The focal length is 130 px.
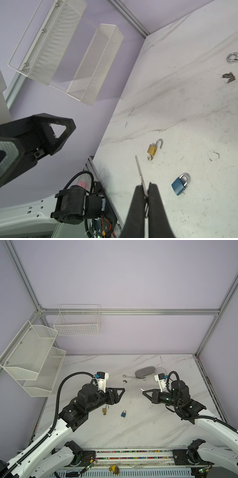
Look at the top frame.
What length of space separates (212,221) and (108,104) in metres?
0.636

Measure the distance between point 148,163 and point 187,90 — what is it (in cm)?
22.8

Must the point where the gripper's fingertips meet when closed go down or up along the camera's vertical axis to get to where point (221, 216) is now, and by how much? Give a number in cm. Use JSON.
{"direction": "down", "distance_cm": 10.6}

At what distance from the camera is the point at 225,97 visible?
250 mm

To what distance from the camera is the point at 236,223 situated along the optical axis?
17.9 centimetres

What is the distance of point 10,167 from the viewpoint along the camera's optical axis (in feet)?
0.518

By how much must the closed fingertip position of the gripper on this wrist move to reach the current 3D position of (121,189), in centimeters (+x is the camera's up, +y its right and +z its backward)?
(-16.8, -0.5, -35.3)

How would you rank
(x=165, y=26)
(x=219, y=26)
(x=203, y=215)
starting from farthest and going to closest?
(x=165, y=26), (x=219, y=26), (x=203, y=215)

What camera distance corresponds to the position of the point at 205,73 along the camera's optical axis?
0.315 metres

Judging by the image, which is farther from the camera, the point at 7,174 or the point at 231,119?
the point at 231,119

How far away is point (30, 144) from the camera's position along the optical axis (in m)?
0.238

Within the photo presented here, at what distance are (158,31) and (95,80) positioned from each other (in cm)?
39.4

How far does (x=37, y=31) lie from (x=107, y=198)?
0.648 m

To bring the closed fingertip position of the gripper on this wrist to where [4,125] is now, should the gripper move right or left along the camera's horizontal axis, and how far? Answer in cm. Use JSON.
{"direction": "left", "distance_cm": 16.7}

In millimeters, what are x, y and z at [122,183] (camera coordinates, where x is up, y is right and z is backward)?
(-199, 17, -455)

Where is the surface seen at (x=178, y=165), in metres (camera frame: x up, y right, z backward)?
(-0.104, 0.141, -0.297)

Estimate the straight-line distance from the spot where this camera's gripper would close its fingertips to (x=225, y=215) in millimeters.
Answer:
211

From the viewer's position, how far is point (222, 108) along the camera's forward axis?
24.8cm

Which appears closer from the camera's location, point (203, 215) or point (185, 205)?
point (203, 215)

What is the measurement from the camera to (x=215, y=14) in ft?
1.144

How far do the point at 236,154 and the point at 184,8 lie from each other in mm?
560

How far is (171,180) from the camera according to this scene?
0.301 m

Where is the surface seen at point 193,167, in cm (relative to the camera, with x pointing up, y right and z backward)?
(-9.8, 16.0, -26.4)

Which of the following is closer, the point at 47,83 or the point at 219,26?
the point at 219,26

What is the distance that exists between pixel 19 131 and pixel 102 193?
0.386m

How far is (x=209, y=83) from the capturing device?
0.963 feet

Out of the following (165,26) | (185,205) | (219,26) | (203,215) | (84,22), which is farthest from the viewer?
(84,22)
